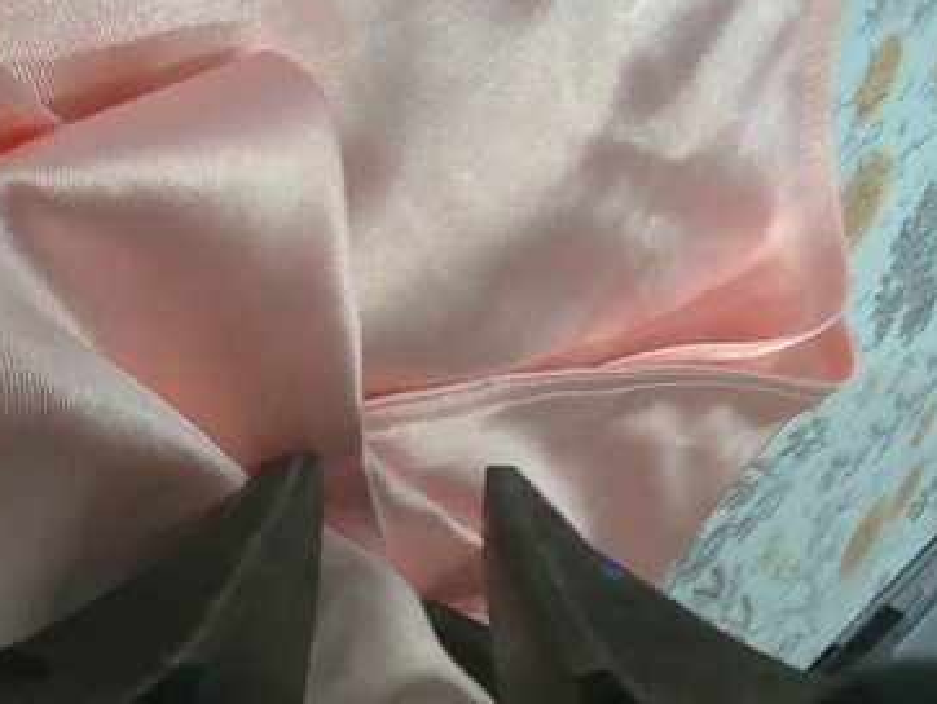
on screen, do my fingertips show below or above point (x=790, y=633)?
above
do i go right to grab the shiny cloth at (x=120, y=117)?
no
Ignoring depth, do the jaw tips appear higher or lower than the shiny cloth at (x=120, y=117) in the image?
lower
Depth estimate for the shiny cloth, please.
around 113 millimeters
